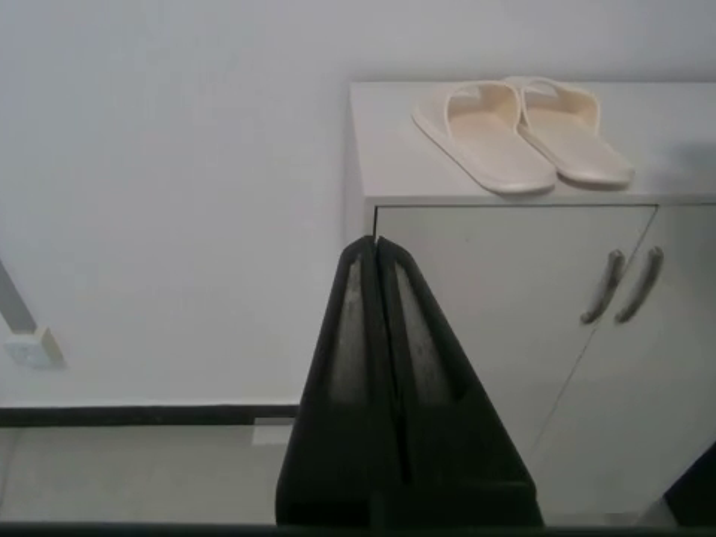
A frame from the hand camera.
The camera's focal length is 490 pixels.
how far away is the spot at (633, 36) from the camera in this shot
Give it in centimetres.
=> 59.5 centimeters
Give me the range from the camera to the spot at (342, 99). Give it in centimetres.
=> 60.1 centimeters
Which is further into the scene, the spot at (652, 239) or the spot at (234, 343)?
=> The spot at (234, 343)
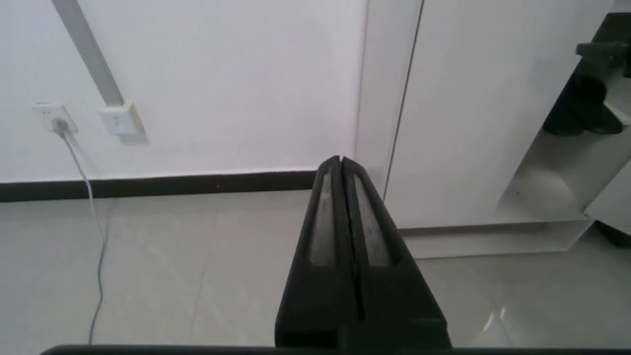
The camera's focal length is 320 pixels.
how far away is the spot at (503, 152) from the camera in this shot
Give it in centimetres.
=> 53.7 centimeters
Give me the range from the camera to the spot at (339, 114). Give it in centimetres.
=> 75.7 centimeters
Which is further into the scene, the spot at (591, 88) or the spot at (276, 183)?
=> The spot at (276, 183)
